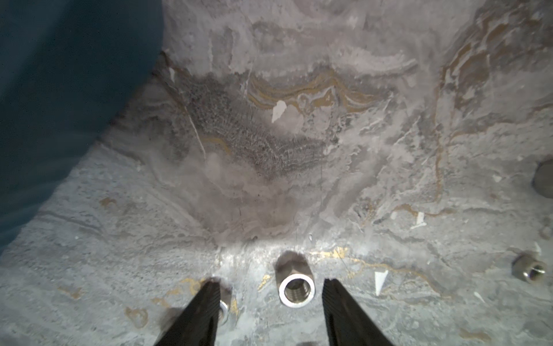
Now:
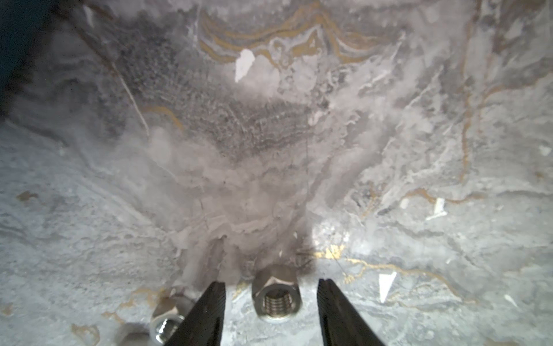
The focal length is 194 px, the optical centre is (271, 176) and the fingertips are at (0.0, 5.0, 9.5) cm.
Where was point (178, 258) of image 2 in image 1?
[218, 254]
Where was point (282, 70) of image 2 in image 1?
[305, 115]
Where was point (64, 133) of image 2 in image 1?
[143, 155]
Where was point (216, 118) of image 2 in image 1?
[256, 148]
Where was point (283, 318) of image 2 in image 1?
[298, 307]
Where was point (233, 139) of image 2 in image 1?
[267, 163]
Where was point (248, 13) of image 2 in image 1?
[283, 76]
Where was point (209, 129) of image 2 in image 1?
[250, 155]
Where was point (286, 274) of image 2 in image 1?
[303, 269]
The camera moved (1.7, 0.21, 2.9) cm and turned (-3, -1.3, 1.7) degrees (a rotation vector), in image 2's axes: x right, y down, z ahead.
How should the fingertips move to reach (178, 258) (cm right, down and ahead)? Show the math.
In image 1: (218, 254)
Lens distortion: small
Corrected for the turn = (218, 254) rotated by (3, 1.3, -1.7) degrees = (226, 243)
Disparity in x = 226 - 178 = 48 px
Pixels from centre = 226 - 271 = -45 px
Depth = (focal length · move right - pixels from centre · move ahead) / disparity = (194 · 1.7 - (-45) · 2.9) / 48 = (329.8 - (-130.5)) / 48 = 460.3 / 48 = 9.6 cm
Right of the camera ≈ -4.6 cm
Down from the camera ≈ 3.8 cm
From the fingertips = (right, down, depth) - fingertips = (-4.6, 3.8, 9.6) - (0.0, 5.0, 9.5) = (-4.6, -1.2, 0.1) cm
If I closed now, would that point be between the fingertips? maybe
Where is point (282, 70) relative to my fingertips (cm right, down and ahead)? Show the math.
In image 1: (305, 115)
Lens distortion: small
Corrected for the turn = (305, 115) rotated by (3, 1.3, -1.7) degrees = (308, 102)
Disparity in y = 102 - 70 = 32 px
Pixels from centre = 102 - 176 = -74 px
Depth = (focal length · move down - pixels from centre · move ahead) / disparity = (194 · 0.21 - (-74) · 2.9) / 32 = (40.74 - (-214.6)) / 32 = 255.34 / 32 = 8.0 cm
Right of the camera ≈ 0.4 cm
Down from the camera ≈ -4.1 cm
From the fingertips = (right, down, depth) - fingertips = (0.4, -4.1, 8.0) - (0.0, 5.0, 9.5) = (0.4, -9.1, -1.5) cm
If I closed now, would that point be between the fingertips? no
